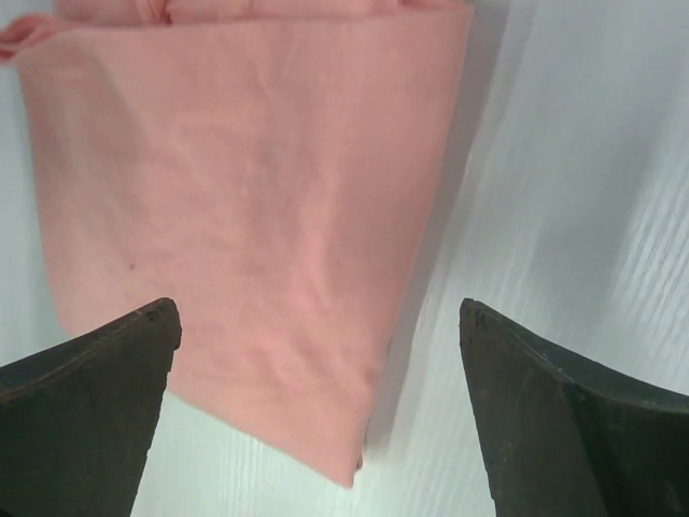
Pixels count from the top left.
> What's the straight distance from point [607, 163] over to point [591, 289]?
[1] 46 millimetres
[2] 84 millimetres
1
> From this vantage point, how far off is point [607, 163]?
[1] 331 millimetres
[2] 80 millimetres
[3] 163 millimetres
3
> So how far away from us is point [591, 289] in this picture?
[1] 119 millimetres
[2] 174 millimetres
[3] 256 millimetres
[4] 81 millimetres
2
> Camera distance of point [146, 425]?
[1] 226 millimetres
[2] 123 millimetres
2
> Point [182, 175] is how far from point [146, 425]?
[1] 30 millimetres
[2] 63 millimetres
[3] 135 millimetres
3
